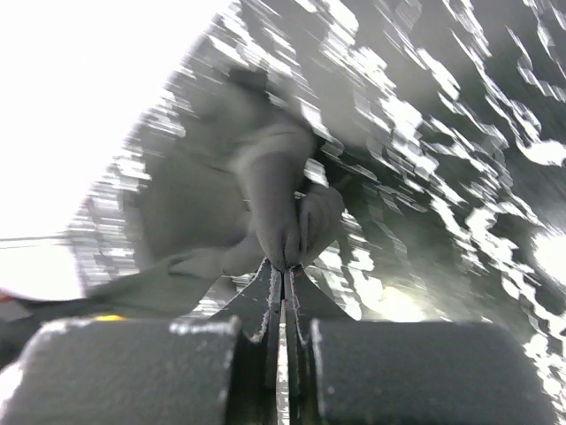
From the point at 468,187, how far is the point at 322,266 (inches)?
7.7 in

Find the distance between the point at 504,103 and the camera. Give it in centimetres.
33.1 cm

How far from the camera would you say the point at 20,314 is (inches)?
15.6 in

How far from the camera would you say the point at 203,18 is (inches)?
22.4 in

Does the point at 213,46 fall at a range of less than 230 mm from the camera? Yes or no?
no

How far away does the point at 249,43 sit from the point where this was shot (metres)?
0.529 m

